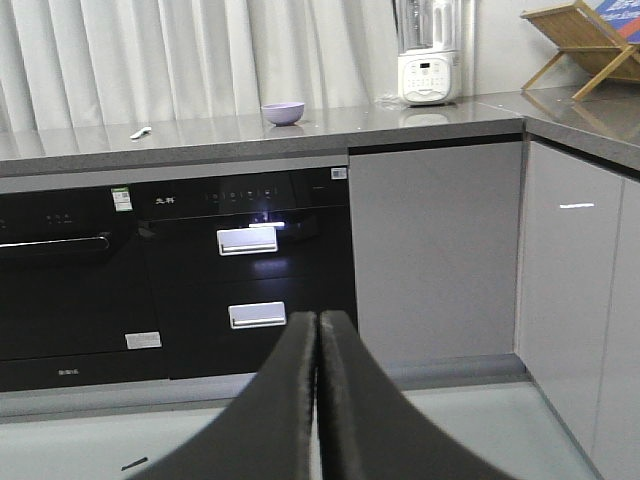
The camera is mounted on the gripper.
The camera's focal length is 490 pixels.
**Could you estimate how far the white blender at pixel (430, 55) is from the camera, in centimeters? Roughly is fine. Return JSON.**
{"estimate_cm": 158}

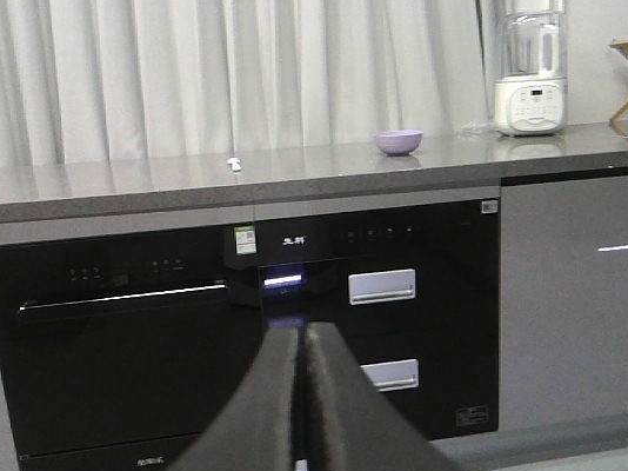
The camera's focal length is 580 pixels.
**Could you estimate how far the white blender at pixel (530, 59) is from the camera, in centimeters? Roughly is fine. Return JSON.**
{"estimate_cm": 179}

